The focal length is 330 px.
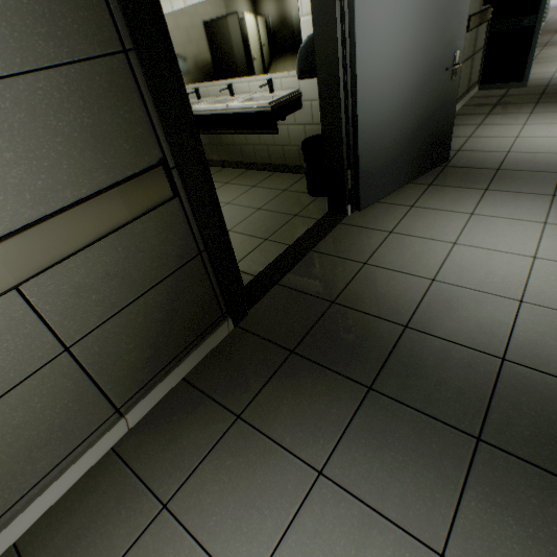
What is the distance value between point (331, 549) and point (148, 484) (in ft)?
2.83

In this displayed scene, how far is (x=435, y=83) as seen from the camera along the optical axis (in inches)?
124

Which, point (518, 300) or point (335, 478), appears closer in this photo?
point (335, 478)

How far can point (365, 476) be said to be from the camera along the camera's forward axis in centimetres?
144

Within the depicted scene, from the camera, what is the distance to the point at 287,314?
2317mm

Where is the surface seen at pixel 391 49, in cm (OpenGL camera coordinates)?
(88, 180, -266)

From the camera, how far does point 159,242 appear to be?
1674 mm

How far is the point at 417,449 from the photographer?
4.91 feet

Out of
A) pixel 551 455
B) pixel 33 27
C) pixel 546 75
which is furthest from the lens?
pixel 546 75

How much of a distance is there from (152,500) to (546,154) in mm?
4566

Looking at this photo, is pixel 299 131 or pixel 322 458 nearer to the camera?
pixel 322 458

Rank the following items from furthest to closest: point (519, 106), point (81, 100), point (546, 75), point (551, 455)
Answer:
1. point (546, 75)
2. point (519, 106)
3. point (551, 455)
4. point (81, 100)

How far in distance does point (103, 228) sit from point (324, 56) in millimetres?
2162

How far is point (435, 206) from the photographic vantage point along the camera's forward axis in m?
3.14

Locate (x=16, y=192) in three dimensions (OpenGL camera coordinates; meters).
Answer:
(-0.93, 0.31, -1.15)

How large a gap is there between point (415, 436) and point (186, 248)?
4.80 ft

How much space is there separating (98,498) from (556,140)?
5.22 meters

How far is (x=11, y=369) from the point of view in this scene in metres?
1.28

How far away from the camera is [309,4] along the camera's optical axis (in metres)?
3.19

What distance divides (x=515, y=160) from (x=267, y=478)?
394 cm

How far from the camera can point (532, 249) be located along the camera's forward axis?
95.6 inches

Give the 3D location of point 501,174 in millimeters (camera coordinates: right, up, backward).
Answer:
(2207, 1032, -3406)
